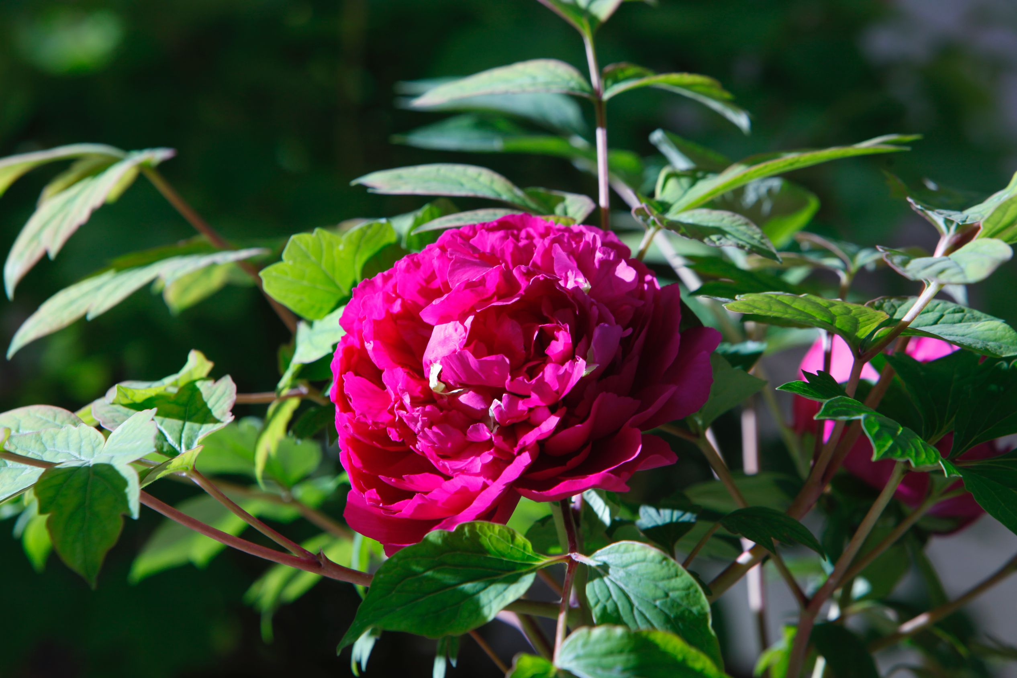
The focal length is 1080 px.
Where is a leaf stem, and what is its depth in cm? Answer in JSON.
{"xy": [258, 549], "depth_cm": 37.2}
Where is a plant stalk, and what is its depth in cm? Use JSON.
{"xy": [599, 134], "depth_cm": 50.1}
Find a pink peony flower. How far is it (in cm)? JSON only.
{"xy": [507, 377], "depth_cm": 34.9}
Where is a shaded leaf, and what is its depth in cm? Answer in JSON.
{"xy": [777, 167], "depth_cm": 42.5}
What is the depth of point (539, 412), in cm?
34.4
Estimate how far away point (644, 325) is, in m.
0.365
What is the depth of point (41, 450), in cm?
36.9
